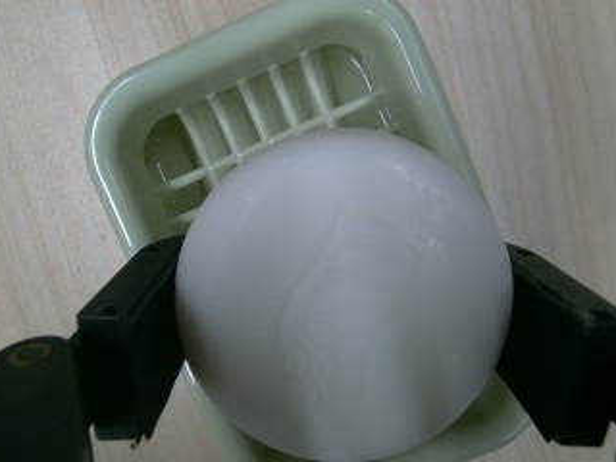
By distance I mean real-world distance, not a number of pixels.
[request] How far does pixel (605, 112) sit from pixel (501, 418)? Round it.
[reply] 4 inches
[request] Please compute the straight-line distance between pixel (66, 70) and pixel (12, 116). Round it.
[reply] 1 inch
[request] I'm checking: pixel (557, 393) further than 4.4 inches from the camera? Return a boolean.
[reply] false
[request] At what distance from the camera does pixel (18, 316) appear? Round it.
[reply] 5 inches
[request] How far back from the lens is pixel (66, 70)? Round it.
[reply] 5 inches
